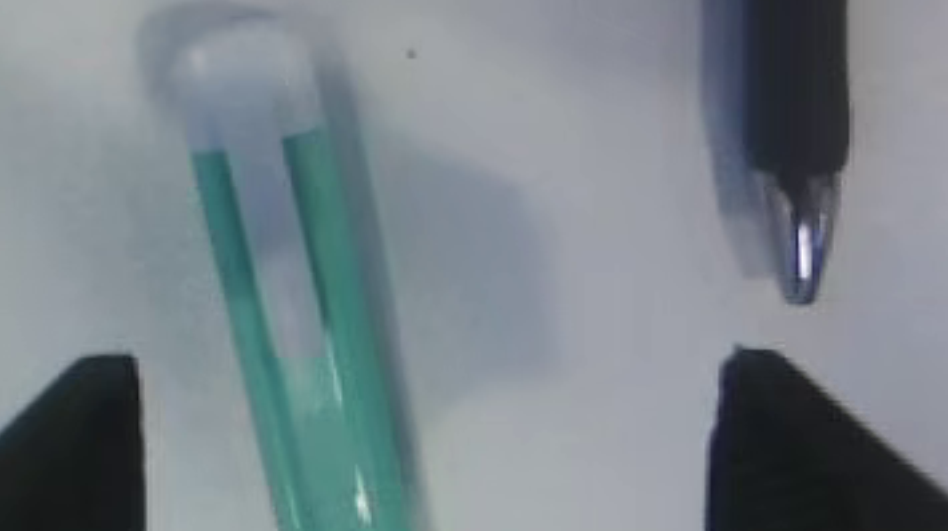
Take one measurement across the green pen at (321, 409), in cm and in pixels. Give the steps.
Actual size ~ 1.6 cm
Edge pixels: (255, 425), (387, 394)
Size in pixels = sqrt((387 - 255)**2 + (425 - 394)**2) = 136 px
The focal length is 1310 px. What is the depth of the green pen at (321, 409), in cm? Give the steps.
Distance from the camera = focal length * actual size / size in pixels = 1310 * 1.6 / 136 = 15.4 cm
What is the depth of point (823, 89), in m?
0.140
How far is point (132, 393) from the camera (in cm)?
11.2
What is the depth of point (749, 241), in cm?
15.2
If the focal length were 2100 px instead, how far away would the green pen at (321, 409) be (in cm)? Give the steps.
Distance from the camera = focal length * actual size / size in pixels = 2100 * 1.6 / 136 = 24.7 cm
